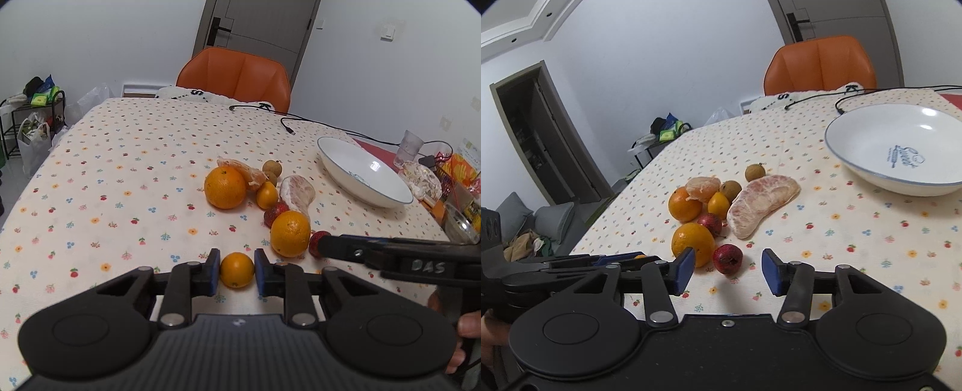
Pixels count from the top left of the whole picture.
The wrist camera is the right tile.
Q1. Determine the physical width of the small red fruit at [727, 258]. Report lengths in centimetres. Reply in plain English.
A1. Around 2.4cm, I'd say.

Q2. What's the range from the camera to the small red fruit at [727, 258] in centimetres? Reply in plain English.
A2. Estimated at 17.2cm.

